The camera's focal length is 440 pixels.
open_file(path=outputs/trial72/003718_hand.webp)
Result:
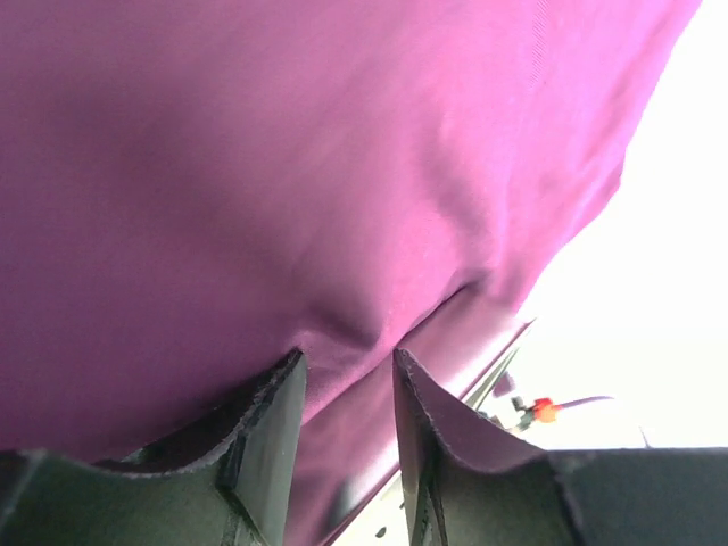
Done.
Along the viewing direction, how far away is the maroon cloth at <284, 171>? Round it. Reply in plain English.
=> Estimated at 9 cm.
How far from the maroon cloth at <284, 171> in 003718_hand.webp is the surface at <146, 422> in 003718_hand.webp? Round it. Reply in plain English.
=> About 7 cm.
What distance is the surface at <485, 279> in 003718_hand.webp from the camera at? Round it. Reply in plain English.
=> 23 cm or so.
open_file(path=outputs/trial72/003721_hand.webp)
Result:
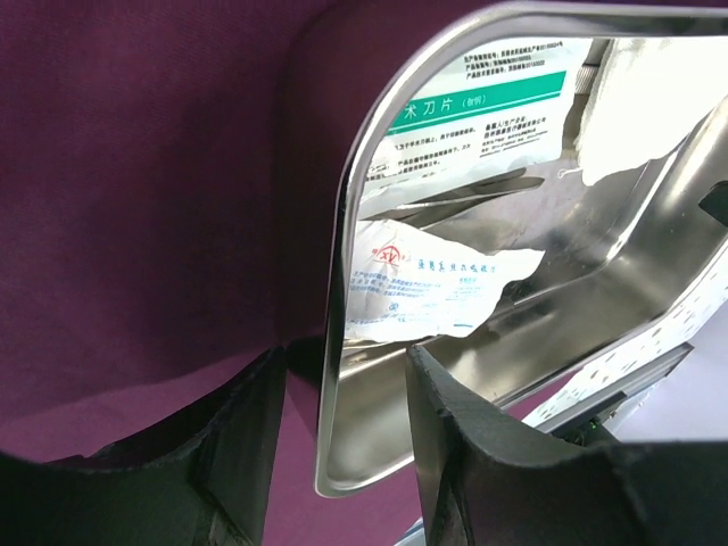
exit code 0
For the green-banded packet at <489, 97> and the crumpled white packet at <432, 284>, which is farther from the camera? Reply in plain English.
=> That's the crumpled white packet.
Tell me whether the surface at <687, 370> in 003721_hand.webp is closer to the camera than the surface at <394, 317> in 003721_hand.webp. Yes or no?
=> No
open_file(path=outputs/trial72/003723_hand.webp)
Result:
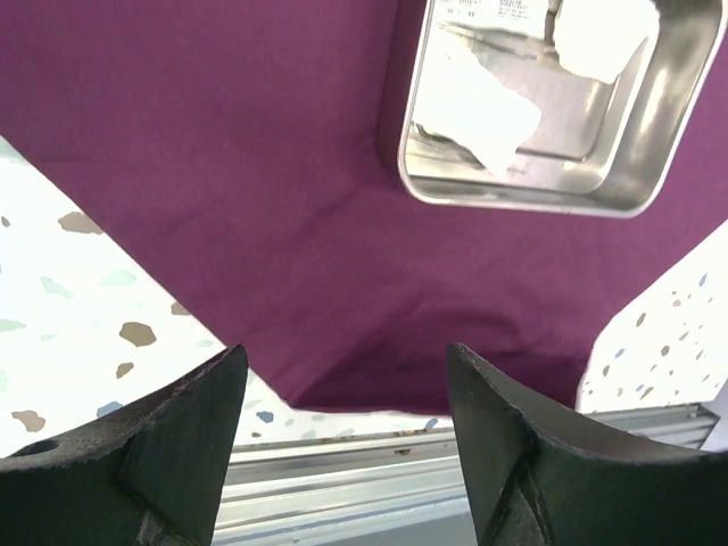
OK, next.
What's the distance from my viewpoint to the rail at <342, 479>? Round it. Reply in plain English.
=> It's roughly 40 cm from the lens.
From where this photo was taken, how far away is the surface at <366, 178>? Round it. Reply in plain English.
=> Its depth is about 28 cm.
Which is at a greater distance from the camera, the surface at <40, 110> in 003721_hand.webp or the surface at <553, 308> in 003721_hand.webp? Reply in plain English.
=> The surface at <553, 308> in 003721_hand.webp is the farther one.
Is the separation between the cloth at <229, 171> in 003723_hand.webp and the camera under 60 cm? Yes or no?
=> Yes
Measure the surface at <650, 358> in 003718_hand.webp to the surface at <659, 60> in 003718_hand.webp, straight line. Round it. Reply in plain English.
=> About 67 cm.
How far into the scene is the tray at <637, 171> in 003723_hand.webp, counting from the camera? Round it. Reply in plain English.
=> Looks like 35 cm.
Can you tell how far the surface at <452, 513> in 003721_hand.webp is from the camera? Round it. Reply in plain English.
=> Roughly 7 cm from the viewpoint.
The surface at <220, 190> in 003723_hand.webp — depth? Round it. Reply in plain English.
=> The surface at <220, 190> in 003723_hand.webp sits about 25 cm away.
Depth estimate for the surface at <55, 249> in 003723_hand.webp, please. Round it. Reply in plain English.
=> Roughly 23 cm from the viewpoint.
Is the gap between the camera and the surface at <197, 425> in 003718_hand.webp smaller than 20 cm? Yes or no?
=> Yes
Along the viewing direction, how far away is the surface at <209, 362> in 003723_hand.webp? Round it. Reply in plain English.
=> Around 13 cm.
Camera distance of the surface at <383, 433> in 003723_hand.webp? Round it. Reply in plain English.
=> Roughly 40 cm.
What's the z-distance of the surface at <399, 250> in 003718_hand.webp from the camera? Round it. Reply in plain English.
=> Close to 15 cm.
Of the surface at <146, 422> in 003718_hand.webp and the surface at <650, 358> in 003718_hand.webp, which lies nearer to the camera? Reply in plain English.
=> the surface at <146, 422> in 003718_hand.webp
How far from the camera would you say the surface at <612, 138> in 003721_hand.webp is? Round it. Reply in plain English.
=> That's 16 cm.
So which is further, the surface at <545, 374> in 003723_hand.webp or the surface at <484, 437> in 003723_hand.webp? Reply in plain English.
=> The surface at <545, 374> in 003723_hand.webp is further away.
